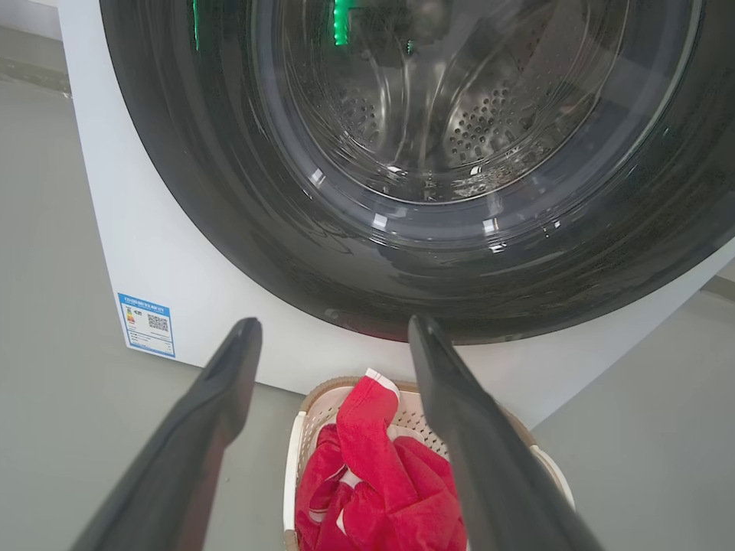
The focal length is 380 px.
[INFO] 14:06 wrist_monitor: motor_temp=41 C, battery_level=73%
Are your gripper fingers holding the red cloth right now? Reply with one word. No
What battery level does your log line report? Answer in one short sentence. The log reports a battery level of 73%.
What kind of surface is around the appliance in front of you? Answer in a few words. A plain grey floor
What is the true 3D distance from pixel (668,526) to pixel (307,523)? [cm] 62.7 cm
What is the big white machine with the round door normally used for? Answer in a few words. Washing clothes
